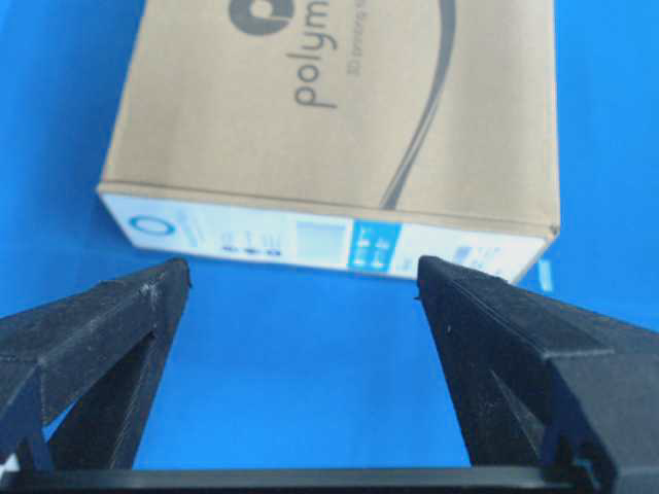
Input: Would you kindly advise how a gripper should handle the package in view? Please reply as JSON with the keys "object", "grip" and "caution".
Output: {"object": "cardboard box", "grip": "hold it by two opposite sides with even pressure", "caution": "avoid squeezing hard enough to crush the cardboard"}
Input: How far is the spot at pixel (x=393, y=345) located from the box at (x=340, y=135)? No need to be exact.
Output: Around 112 mm
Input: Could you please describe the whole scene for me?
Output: A brown cardboard box with dark printed lettering and a white label along its front side lies on a blue surface. Two dark gripper fingers reach in from the lower left and lower right, with nothing held between them.
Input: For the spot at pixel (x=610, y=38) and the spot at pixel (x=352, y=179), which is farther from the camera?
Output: The spot at pixel (x=610, y=38)
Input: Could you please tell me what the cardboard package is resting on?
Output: The cardboard package is resting on a blue surface.
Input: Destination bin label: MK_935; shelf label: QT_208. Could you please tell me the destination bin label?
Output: MK_935
